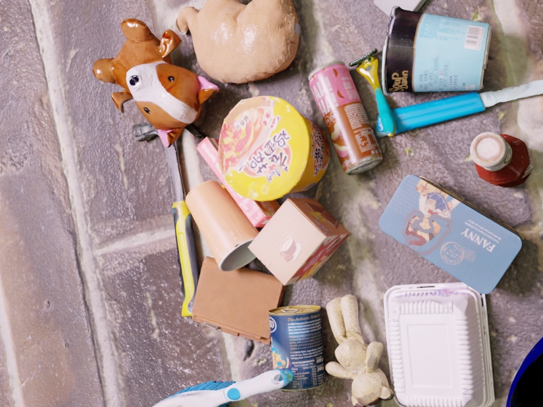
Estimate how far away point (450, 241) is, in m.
0.74
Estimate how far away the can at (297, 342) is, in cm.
86.1
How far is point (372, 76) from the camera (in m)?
0.79
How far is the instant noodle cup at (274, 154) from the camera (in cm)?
83.8
